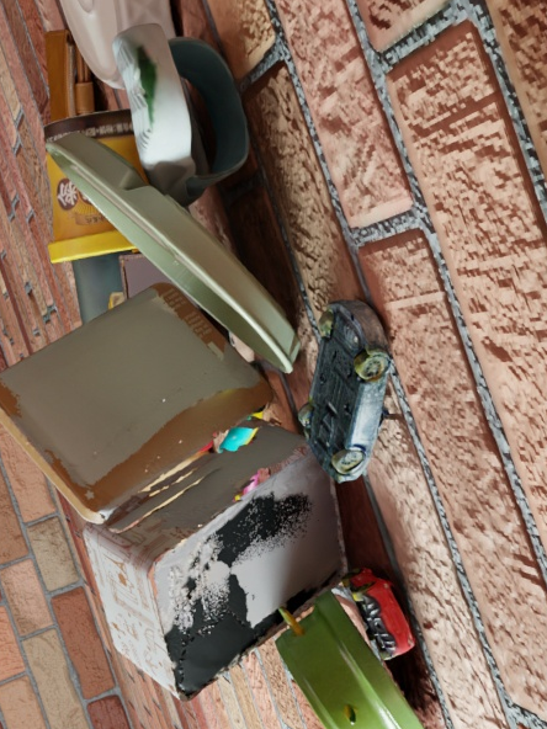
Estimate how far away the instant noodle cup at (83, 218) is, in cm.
94.9
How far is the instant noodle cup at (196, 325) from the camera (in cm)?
100.1
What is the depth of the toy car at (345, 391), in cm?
68.7
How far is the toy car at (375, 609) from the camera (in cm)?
76.7
